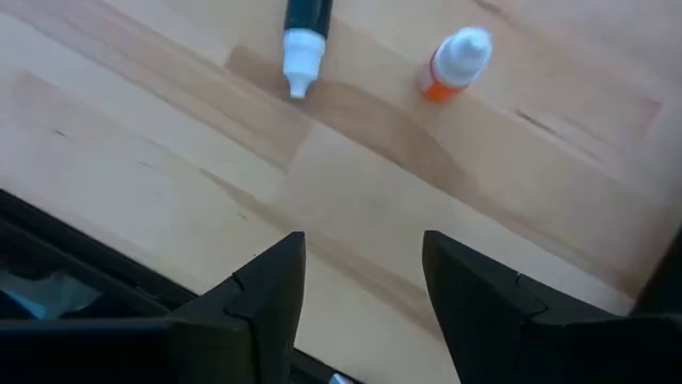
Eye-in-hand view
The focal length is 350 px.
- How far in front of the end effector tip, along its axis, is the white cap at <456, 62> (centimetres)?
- Roughly 4.0 centimetres ahead of the tips.
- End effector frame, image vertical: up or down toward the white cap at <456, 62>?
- Up from the camera's view.
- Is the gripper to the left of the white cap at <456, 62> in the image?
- yes
